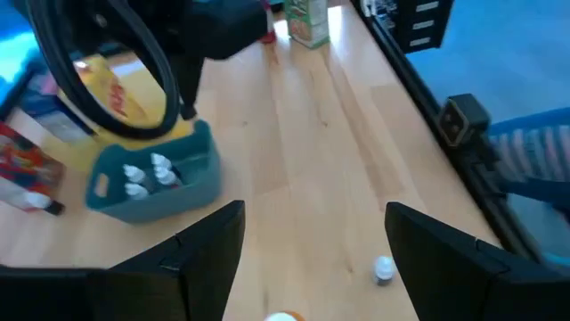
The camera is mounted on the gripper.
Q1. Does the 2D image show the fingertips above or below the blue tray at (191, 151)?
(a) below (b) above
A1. (a)

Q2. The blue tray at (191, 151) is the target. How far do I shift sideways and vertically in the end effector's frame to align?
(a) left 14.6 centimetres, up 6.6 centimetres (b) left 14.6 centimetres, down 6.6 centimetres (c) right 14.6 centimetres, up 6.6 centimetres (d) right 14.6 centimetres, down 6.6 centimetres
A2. (b)

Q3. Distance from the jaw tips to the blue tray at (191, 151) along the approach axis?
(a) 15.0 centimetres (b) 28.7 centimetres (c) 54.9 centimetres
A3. (b)

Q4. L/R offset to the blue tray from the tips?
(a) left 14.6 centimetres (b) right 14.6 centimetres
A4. (a)

